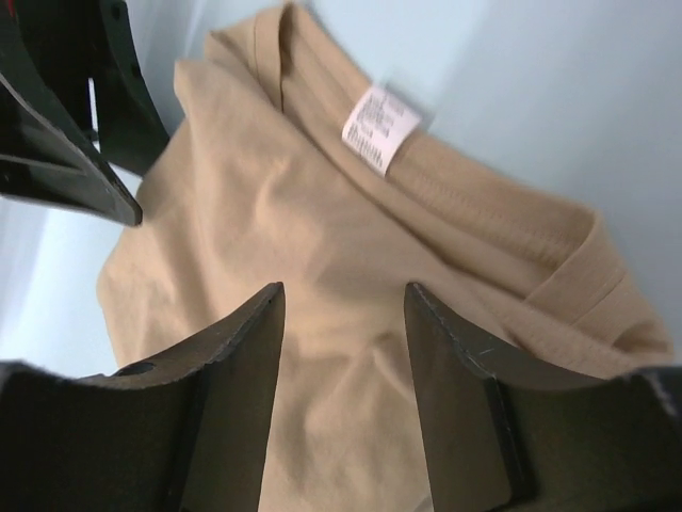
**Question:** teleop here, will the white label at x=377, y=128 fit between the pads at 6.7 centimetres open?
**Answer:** Yes

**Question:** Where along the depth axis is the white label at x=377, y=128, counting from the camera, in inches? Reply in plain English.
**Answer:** The estimated depth of the white label at x=377, y=128 from the camera is 7.0 inches.

